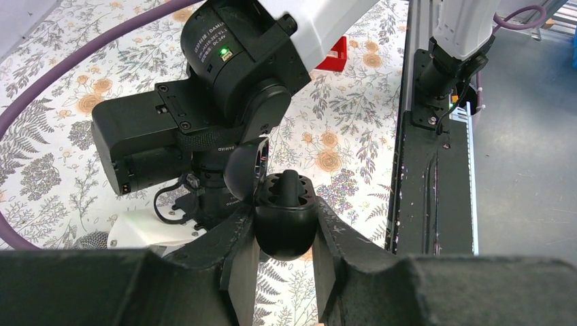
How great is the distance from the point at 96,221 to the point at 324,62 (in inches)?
18.26

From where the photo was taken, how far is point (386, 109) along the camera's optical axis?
0.55 metres

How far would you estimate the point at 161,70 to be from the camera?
1.749 feet

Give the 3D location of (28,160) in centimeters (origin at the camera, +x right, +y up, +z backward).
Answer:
(-39.2, 0.8, -43.5)

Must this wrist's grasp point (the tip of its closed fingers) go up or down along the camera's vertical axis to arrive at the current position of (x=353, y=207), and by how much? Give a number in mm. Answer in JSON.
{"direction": "down", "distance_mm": 46}

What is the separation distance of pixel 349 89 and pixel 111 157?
1.507ft

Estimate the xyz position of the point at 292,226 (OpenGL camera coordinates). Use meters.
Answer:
(0.001, -0.021, -0.103)

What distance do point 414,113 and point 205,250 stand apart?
0.54 metres

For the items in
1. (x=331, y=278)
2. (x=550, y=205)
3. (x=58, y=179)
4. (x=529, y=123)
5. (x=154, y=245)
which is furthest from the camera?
(x=529, y=123)

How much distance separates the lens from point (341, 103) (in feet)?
1.78

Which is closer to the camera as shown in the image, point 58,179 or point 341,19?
point 341,19

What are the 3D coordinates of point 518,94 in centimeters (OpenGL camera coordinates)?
(47.2, 14.8, -59.9)

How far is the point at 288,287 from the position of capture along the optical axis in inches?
15.57

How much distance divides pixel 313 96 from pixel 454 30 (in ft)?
0.79

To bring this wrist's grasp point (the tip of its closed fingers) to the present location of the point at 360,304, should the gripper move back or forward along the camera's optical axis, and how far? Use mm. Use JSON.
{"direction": "back", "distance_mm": 96}

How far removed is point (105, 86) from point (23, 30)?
212mm

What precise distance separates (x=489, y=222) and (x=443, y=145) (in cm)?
14.5

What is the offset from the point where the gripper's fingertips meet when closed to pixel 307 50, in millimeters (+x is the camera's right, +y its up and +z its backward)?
(14, 96, -45)

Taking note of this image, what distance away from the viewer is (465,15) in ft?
1.21

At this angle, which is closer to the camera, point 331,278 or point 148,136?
point 331,278

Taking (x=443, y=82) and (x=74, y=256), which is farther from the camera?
(x=443, y=82)

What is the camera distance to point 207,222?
0.28m

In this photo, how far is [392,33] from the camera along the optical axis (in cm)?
64.4

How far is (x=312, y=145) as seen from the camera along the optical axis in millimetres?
497

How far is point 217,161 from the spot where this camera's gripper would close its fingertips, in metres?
0.12

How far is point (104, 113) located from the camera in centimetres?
18.7

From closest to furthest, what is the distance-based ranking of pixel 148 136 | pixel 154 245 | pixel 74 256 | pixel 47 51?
pixel 74 256 → pixel 148 136 → pixel 154 245 → pixel 47 51
